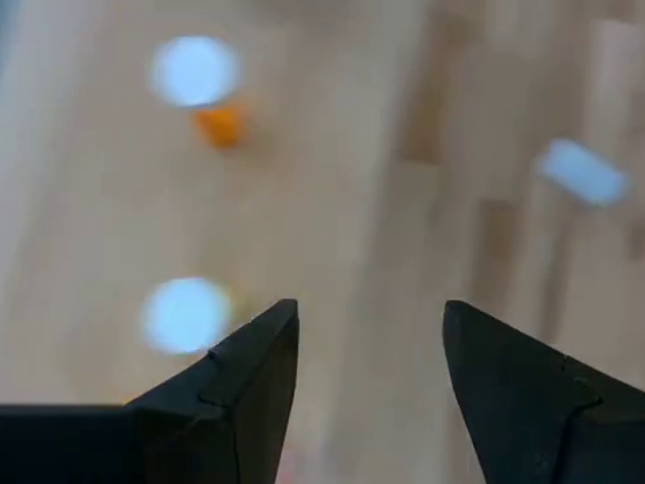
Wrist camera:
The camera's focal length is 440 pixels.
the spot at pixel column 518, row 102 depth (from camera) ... 38.5 cm
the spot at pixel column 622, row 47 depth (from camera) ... 39.3 cm
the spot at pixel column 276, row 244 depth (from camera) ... 21.5 cm
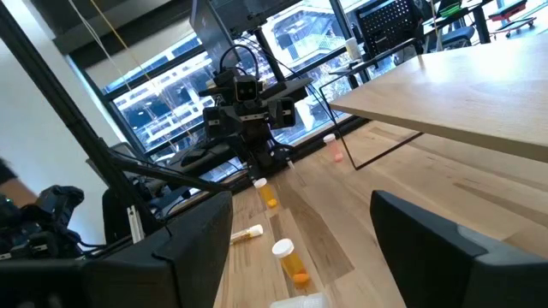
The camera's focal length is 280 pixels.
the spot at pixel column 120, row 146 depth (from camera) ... 270.7 cm
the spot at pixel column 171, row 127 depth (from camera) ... 305.8 cm
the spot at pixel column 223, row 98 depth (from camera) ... 58.4 cm
